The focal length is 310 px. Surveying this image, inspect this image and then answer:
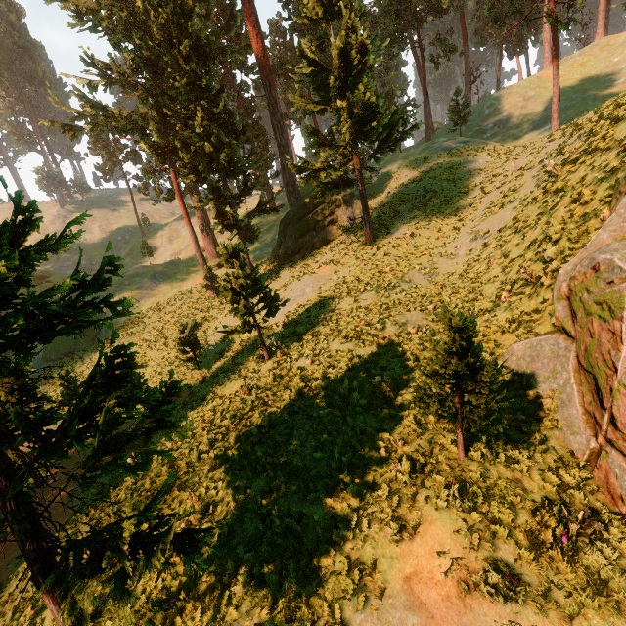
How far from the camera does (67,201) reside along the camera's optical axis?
257 ft

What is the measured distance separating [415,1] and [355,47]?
26941 mm

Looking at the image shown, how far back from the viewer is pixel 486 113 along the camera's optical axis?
44.7m

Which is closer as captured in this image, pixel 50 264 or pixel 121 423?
pixel 121 423

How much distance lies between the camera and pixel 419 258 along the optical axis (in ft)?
64.3

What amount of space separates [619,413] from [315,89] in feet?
80.1

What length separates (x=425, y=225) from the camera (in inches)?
899

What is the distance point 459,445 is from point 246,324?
12453 millimetres

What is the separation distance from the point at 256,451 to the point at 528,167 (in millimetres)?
21788

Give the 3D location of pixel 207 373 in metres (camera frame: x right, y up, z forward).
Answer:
(-7.36, -4.21, 21.91)

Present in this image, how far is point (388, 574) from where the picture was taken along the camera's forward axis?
6.03 meters

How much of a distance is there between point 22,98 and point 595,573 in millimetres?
110628

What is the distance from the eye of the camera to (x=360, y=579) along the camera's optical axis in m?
6.14

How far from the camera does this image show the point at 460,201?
79.2ft

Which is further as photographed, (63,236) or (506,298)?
(506,298)

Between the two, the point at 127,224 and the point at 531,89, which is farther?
the point at 127,224

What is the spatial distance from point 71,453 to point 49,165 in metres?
82.9

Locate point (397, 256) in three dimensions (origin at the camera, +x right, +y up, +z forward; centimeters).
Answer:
(559, 372, 2069)

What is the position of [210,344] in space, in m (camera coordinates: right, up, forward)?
(-8.18, -2.55, 25.06)

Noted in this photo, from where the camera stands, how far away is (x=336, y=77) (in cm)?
1864

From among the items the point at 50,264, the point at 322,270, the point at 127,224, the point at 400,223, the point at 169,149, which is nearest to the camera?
the point at 322,270

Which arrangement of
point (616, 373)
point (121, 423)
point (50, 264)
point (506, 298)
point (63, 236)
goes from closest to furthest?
point (63, 236) < point (616, 373) < point (121, 423) < point (506, 298) < point (50, 264)

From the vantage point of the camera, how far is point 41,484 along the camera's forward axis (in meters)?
16.1
